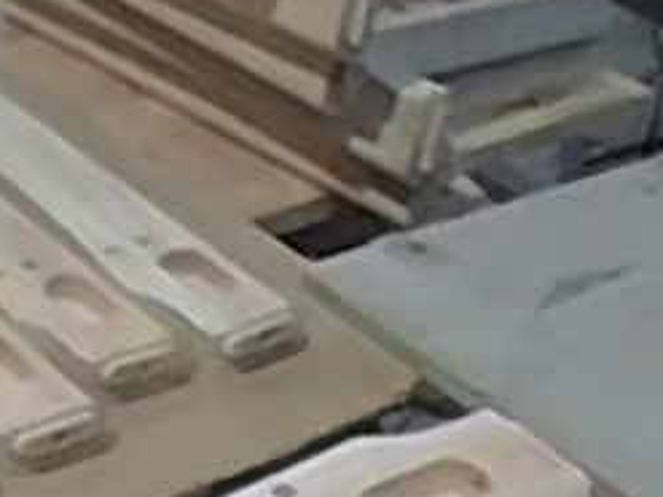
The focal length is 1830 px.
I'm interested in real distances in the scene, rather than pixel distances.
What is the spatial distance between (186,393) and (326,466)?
28.5cm

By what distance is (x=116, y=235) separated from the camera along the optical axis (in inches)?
44.32

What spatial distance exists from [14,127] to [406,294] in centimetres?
49.3

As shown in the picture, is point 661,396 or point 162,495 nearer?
point 661,396

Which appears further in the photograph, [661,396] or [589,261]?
[589,261]

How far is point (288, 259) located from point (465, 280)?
0.251m

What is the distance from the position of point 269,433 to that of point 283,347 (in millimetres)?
65

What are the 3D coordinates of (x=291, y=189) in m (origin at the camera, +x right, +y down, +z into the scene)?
(-0.031, -0.045, 1.401)

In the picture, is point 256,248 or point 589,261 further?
point 256,248

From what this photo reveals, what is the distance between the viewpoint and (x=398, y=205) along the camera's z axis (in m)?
1.291

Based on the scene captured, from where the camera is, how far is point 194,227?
113.9cm

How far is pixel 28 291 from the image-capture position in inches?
41.55

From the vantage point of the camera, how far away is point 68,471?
95.5cm

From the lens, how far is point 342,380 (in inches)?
40.00

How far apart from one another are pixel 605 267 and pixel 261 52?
398 mm

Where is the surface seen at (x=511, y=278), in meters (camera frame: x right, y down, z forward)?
(0.085, 0.014, 0.884)

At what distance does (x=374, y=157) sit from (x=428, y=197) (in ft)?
0.171

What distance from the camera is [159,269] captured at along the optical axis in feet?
3.574

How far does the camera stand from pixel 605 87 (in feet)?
5.122

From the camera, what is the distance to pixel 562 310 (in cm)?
86.6

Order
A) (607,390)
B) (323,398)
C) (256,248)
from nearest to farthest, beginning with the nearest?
1. (607,390)
2. (323,398)
3. (256,248)

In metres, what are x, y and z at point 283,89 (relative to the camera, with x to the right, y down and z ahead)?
(-0.033, -0.107, 1.250)

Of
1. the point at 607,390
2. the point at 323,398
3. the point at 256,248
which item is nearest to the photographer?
the point at 607,390
